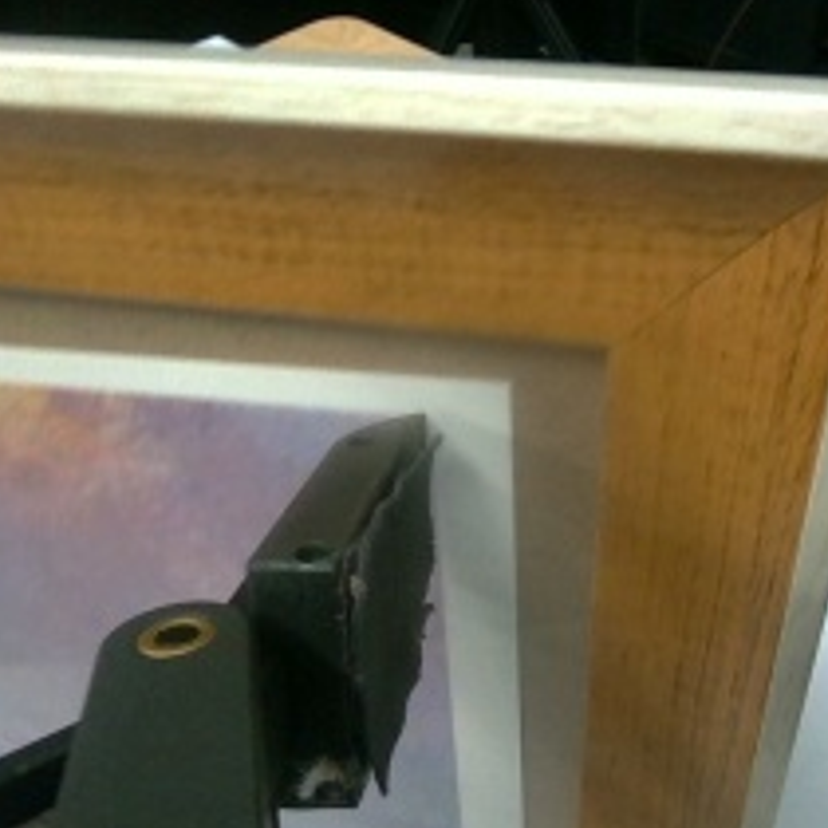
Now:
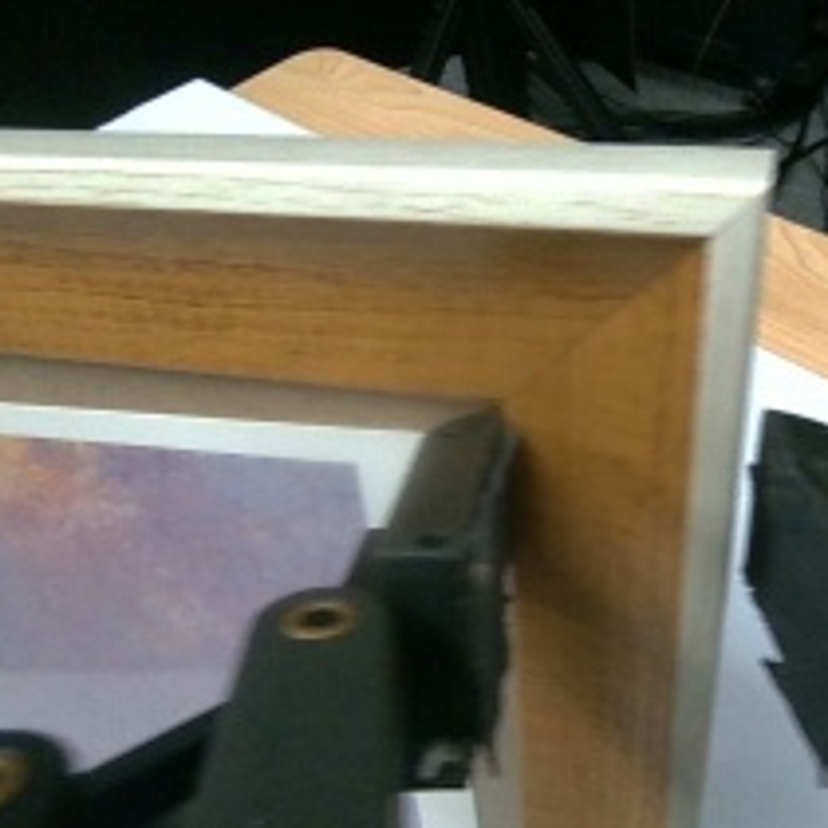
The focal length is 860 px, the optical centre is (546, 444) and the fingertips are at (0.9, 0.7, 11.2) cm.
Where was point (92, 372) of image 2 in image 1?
[134, 313]
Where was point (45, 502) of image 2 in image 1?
[62, 462]
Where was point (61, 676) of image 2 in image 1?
[67, 656]
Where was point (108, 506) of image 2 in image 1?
[137, 466]
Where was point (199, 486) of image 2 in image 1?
[246, 444]
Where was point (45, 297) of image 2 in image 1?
[91, 225]
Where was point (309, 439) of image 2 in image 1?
[383, 390]
